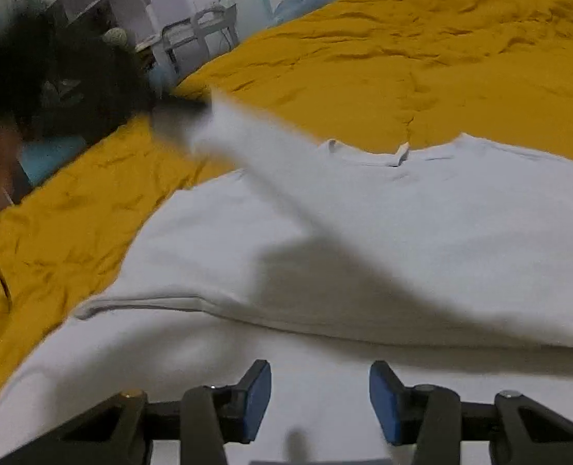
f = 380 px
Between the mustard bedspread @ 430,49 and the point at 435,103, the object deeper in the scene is the mustard bedspread @ 430,49.
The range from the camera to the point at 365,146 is 492 mm.
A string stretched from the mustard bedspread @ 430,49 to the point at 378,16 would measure 489 mm.
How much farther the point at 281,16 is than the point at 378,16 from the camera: 197 mm.
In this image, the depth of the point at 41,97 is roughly 152 mm.
